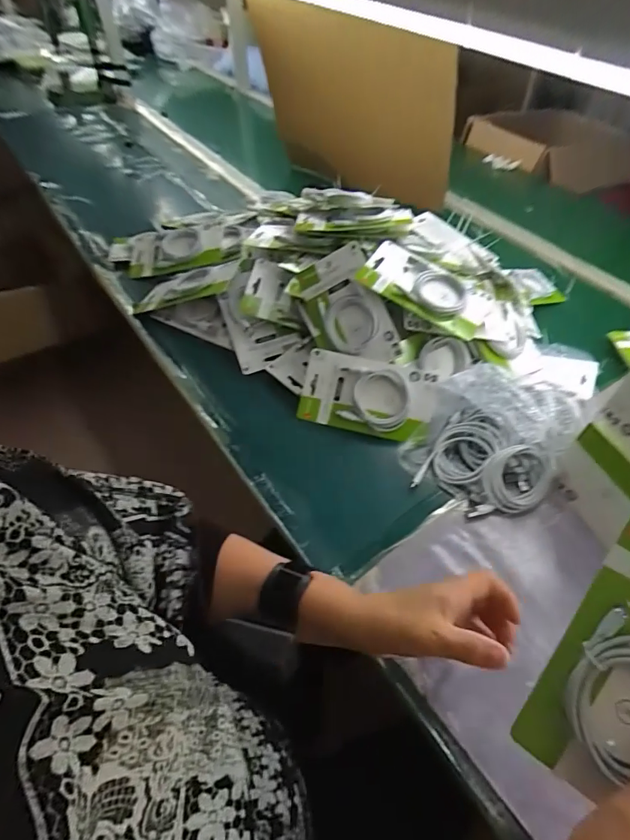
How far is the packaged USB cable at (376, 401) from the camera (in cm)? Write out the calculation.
Edge pixels: (303, 381), (435, 407)
True size: about 18.4 cm
Size in pixels = sqrt((435 - 303)^2 + (407 - 381)^2) = 135 px
Focal length: about 440 px
Depth = focal length * true size / size in pixels = 440 * 18.4 / 135 = 60.0 cm
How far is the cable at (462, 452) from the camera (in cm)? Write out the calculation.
Edge pixels: (487, 415), (438, 485)
True size: about 11.1 cm
Size in pixels = sqrt((487 - 438)^2 + (485 - 415)^2) = 85 px
Depth = focal length * true size / size in pixels = 440 * 11.1 / 85 = 57.5 cm
